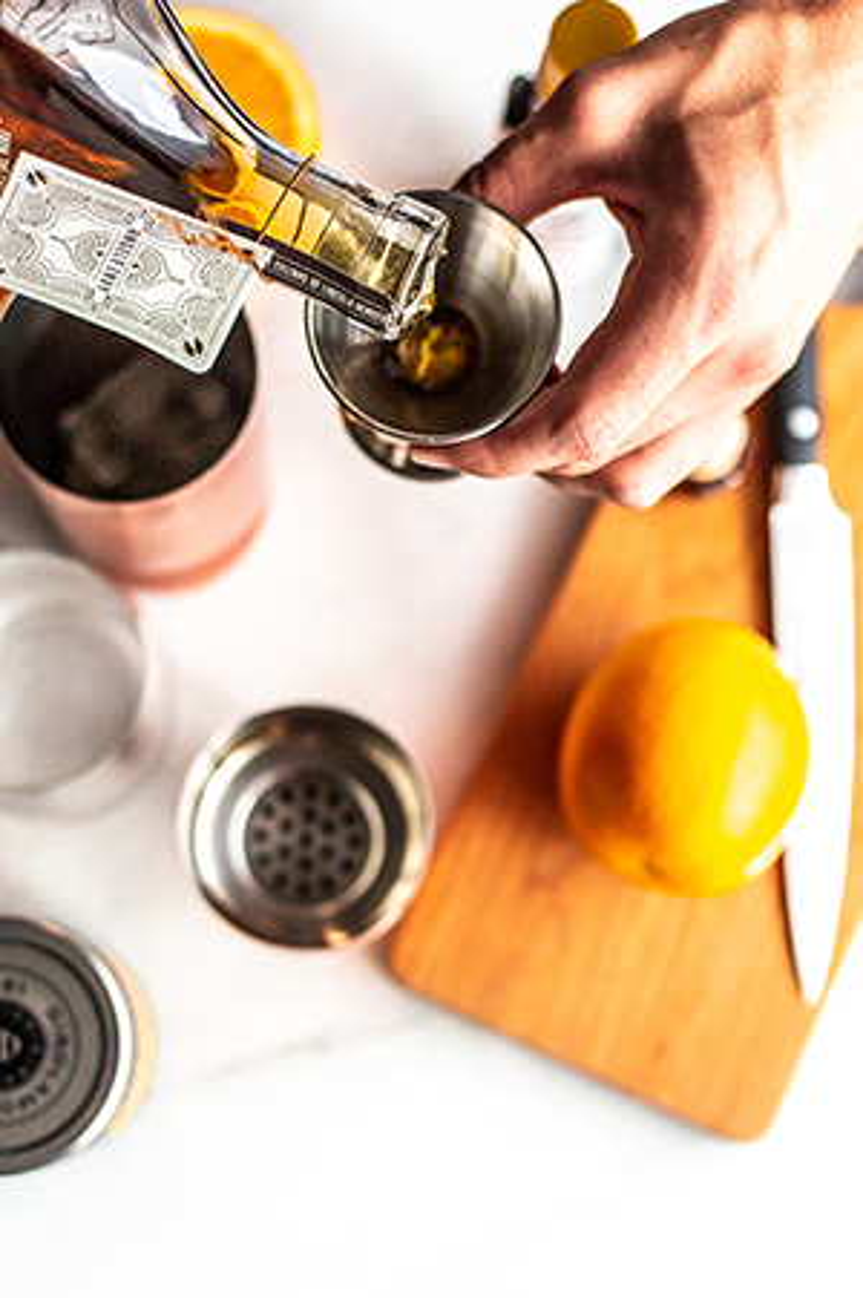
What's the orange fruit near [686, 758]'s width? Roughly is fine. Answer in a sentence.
Measured across, the orange fruit near [686, 758] comes to 8 cm.
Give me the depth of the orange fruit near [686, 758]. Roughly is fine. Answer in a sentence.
The depth of the orange fruit near [686, 758] is 50 cm.
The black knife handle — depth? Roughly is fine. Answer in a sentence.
The depth at the black knife handle is 57 cm.
